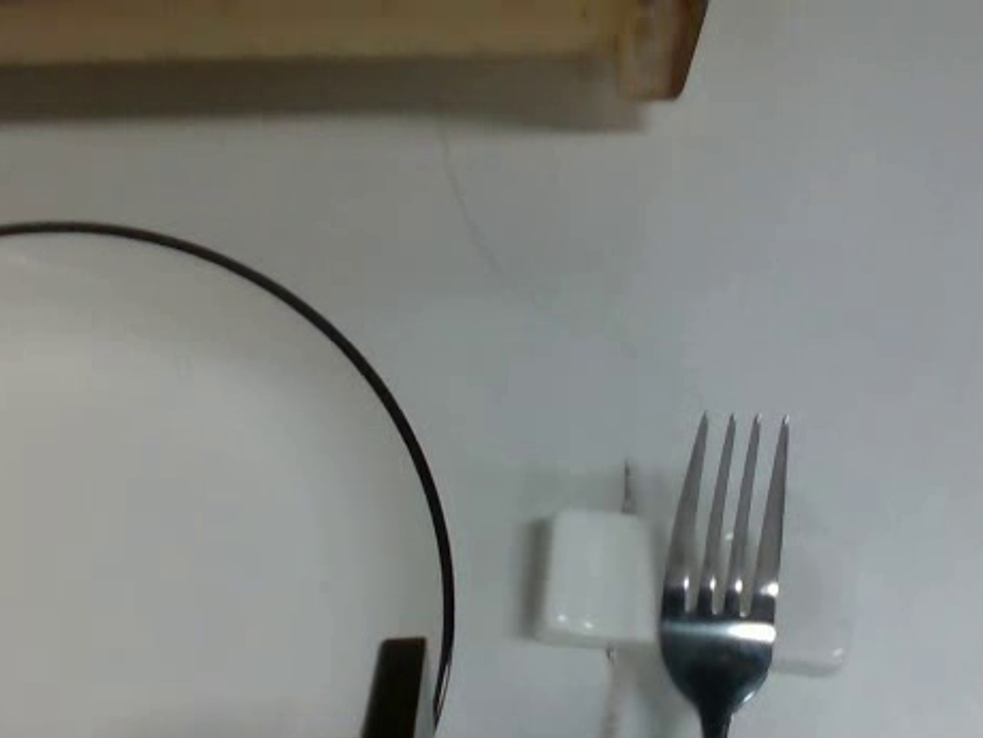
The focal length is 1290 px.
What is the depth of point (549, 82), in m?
0.361
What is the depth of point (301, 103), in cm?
35.6
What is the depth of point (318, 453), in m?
0.321
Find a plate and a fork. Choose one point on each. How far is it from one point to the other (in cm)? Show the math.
Plate: at (133, 523), depth ≈ 32.2 cm
Fork: at (717, 628), depth ≈ 30.4 cm
Gap in the image plane ≈ 14.5 cm
Depth gap = 32.2 - 30.4 = 1.8 cm
Straight-line distance = sqrt(gap in the image plane^2 + depth gap^2) = sqrt(14.5^2 + 1.8^2) = 14.6 cm
